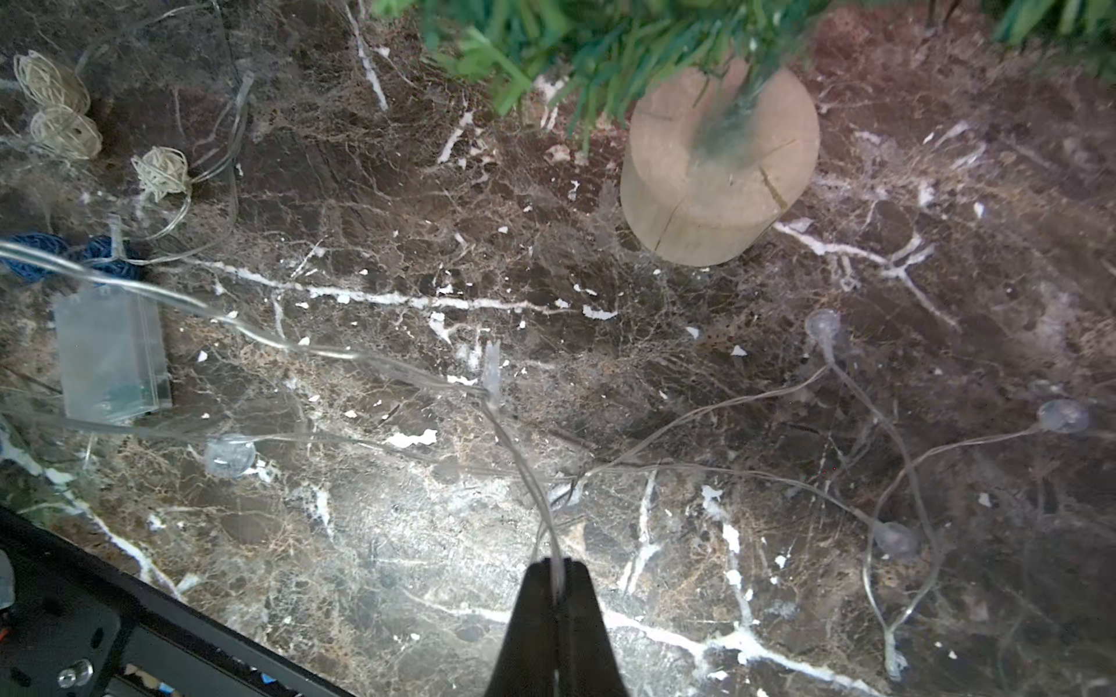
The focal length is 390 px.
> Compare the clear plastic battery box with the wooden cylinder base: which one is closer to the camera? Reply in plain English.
Closer: the wooden cylinder base
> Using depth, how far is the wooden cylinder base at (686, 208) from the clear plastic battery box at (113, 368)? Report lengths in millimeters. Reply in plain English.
I get 347 mm.
